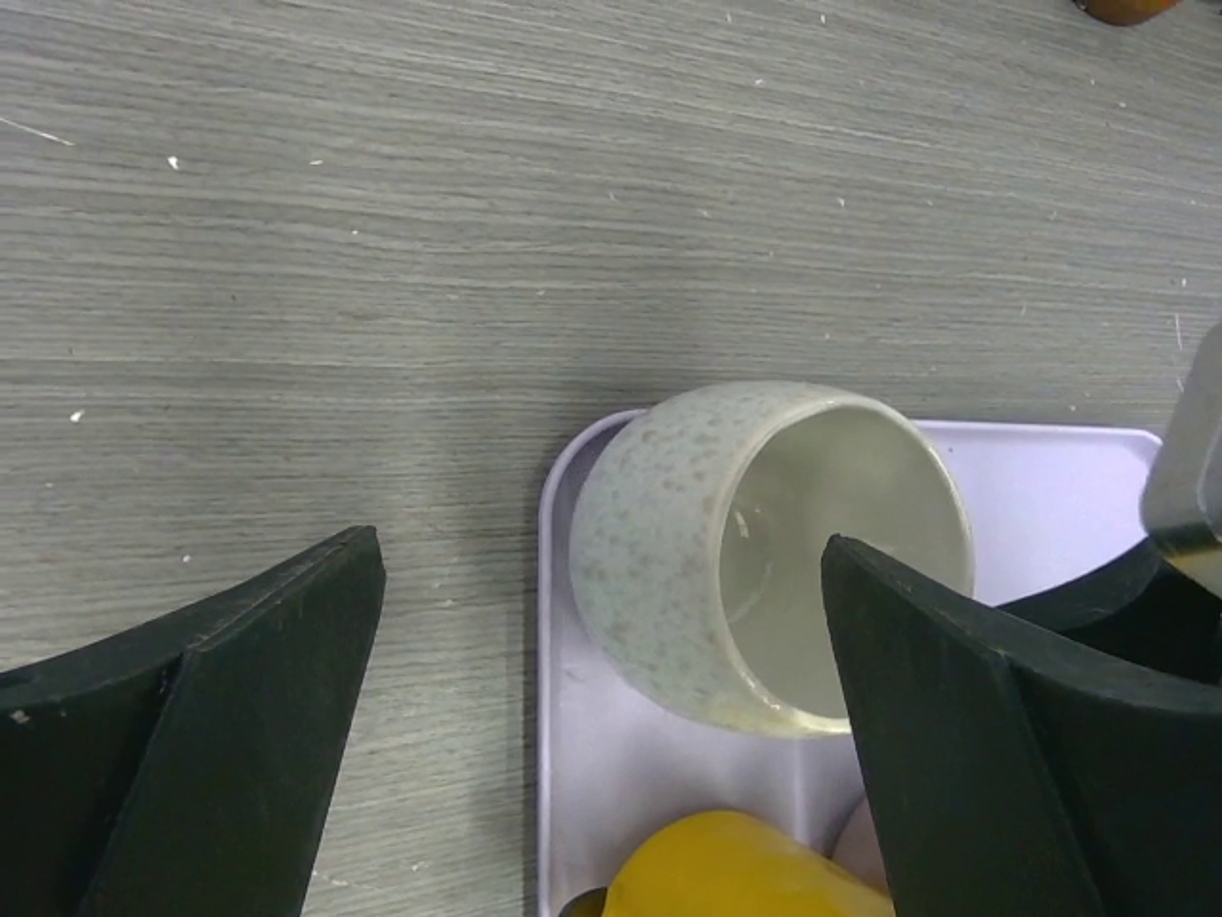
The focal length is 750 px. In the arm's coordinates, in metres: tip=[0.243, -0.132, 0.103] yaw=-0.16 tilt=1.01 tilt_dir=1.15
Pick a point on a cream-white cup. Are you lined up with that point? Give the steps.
Cream-white cup: pixel (764, 554)
Going straight down, the gripper lands at: (490, 535)
Error right in the image ~ 0.085 m
Error up in the image ~ -0.005 m
Image right, in the arm's axes = (cos(yaw), sin(yaw)) = (cos(-0.16), sin(-0.16)) = (0.987, -0.159)
Image up, in the arm's axes = (-sin(yaw), cos(yaw)) = (0.159, 0.987)
Move = error right * image right + error up * image up = 0.085 * (0.987, -0.159) + (-0.005) * (0.159, 0.987) = (0.083, -0.018) m
New position = tip + move = (0.243, -0.132) + (0.083, -0.018) = (0.326, -0.150) m
Length of the move = sqrt(0.083**2 + (-0.018)**2) = 0.085 m
Lined up (within 0.02 m)? 0.085 >= 0.02, so no
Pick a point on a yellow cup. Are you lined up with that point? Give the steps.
Yellow cup: pixel (726, 870)
Going straight down, the gripper lands at: (490, 535)
Error right in the image ~ 0.061 m
Error up in the image ~ -0.094 m
Image right, in the arm's axes = (cos(yaw), sin(yaw)) = (cos(-0.16), sin(-0.16)) = (0.987, -0.159)
Image up, in the arm's axes = (-sin(yaw), cos(yaw)) = (0.159, 0.987)
Move = error right * image right + error up * image up = 0.061 * (0.987, -0.159) + (-0.094) * (0.159, 0.987) = (0.045, -0.102) m
New position = tip + move = (0.243, -0.132) + (0.045, -0.102) = (0.288, -0.234) m
Length of the move = sqrt(0.045**2 + (-0.102)**2) = 0.111 m
Lined up (within 0.02 m)? 0.111 >= 0.02, so no
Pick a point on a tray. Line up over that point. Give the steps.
Tray: pixel (573, 765)
Going straight down, the gripper lands at: (490, 535)
Error right in the image ~ 0.028 m
Error up in the image ~ -0.072 m
Image right, in the arm's axes = (cos(yaw), sin(yaw)) = (cos(-0.16), sin(-0.16)) = (0.987, -0.159)
Image up, in the arm's axes = (-sin(yaw), cos(yaw)) = (0.159, 0.987)
Move = error right * image right + error up * image up = 0.028 * (0.987, -0.159) + (-0.072) * (0.159, 0.987) = (0.016, -0.076) m
New position = tip + move = (0.243, -0.132) + (0.016, -0.076) = (0.259, -0.208) m
Length of the move = sqrt(0.016**2 + (-0.076)**2) = 0.078 m
Lined up before moving (within 0.02 m)? 0.078 >= 0.02, so no
